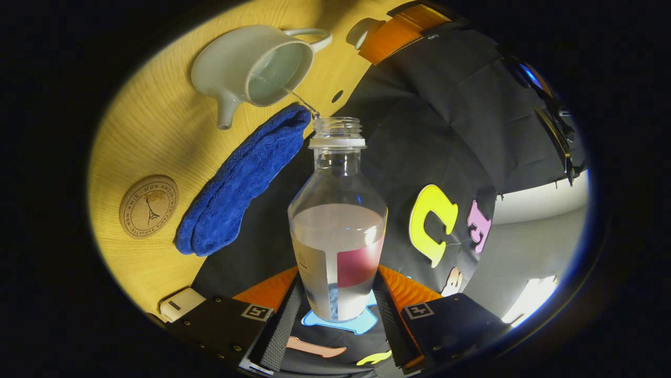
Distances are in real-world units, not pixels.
What's the length of the vector from the spot at (348, 245) to the spot at (270, 256)?

0.382 m

Check whether the distance from the camera to the spot at (270, 256) is below 0.5 m. Return a boolean.

True

Which sits further from the lens, the spot at (432, 255) or the spot at (348, 245)?

The spot at (432, 255)

Distance of the spot at (351, 147) from the lens?

0.081 m

depth from camera for the spot at (281, 140)

0.288 m

In this picture, how far from the camera is the spot at (323, 227)?

0.076 m

Please tell me the depth of the spot at (368, 264) as seen from the camera.

0.087 m

